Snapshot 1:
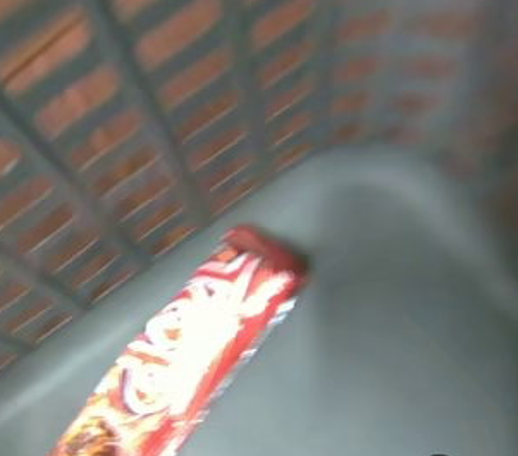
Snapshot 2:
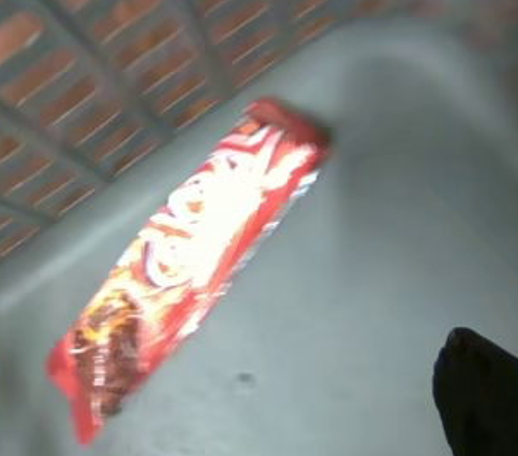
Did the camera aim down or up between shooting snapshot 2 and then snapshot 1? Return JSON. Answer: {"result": "up"}
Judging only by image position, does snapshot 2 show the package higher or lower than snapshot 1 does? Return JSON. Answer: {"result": "higher"}
